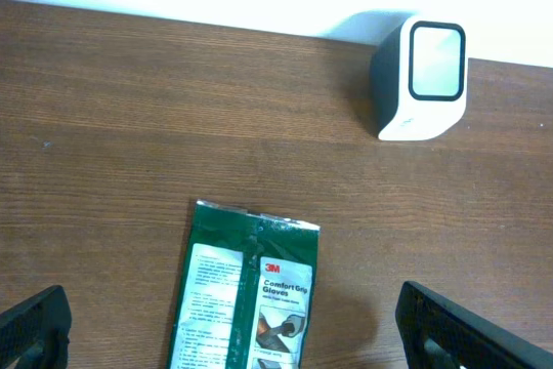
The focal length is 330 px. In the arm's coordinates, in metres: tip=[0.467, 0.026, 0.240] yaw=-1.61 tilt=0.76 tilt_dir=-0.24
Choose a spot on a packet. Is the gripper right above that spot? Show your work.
Packet: pixel (249, 273)
Spot straight below the gripper: (188, 288)
Offset right in the image ≈ 0.062 m
Offset up in the image ≈ 0.015 m
Image right, in the arm's axes = (cos(yaw), sin(yaw)) = (cos(-1.61), sin(-1.61)) = (-0.039, -0.999)
Image up, in the arm's axes = (-sin(yaw), cos(yaw)) = (0.999, -0.039)
Move = offset right × image right + offset up × image up = 0.062 × (-0.039, -0.999) + 0.015 × (0.999, -0.039) = (0.013, -0.063) m
Target = tip + move = (0.467, 0.026) + (0.013, -0.063) = (0.480, -0.037) m
Length of the move = √(0.013² + (-0.063)²) = 0.064 m
Lined up (within 0.02 m)? 0.064 ≥ 0.02, so no
